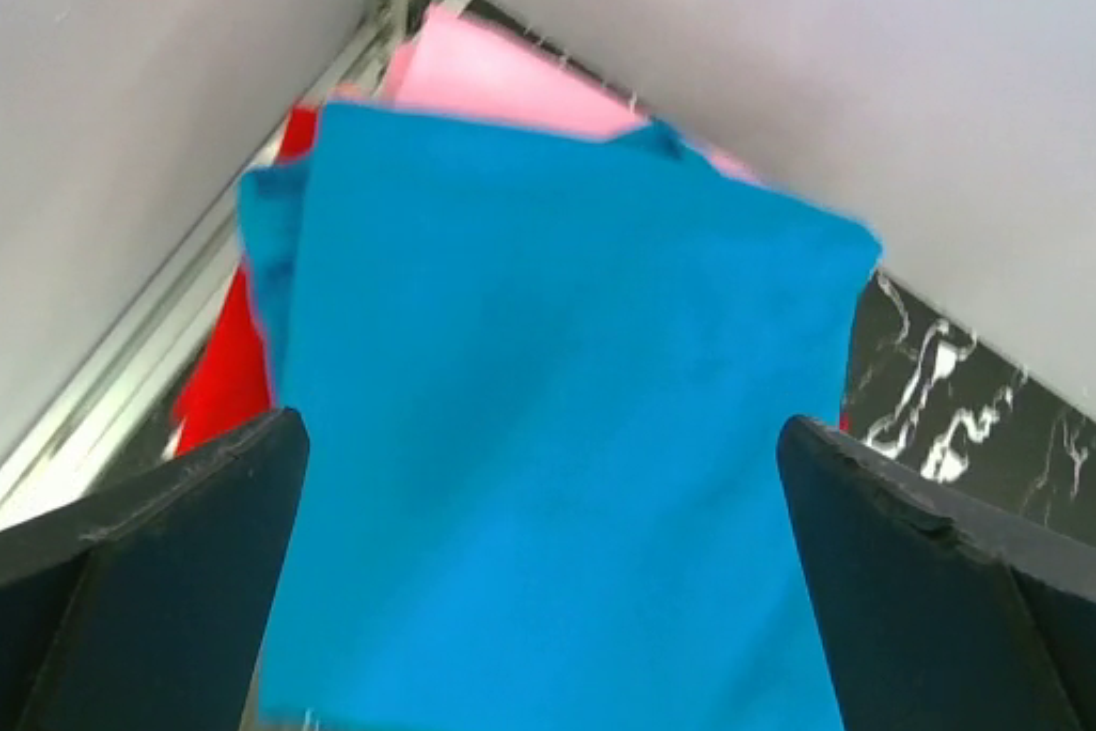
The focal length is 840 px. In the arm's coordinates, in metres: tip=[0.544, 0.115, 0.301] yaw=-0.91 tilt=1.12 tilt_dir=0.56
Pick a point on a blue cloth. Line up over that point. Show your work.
Blue cloth: at (545, 343)
Where the gripper would land: (463, 486)
Error right in the picture ≈ 0.025 m
Error up in the picture ≈ 0.047 m
Picture right, in the arm's axes = (cos(yaw), sin(yaw)) = (cos(-0.91), sin(-0.91)) = (0.614, -0.790)
Picture up, in the arm's axes = (-sin(yaw), cos(yaw)) = (0.790, 0.614)
Move = error right · picture right + error up · picture up = 0.025 · (0.614, -0.790) + 0.047 · (0.790, 0.614) = (0.052, 0.009) m
Target = tip + move = (0.544, 0.115) + (0.052, 0.009) = (0.596, 0.124) m
Distance to move = √(0.052² + 0.009²) = 0.053 m
Lined up before the move (within 0.02 m)? 0.053 ≥ 0.02, so no
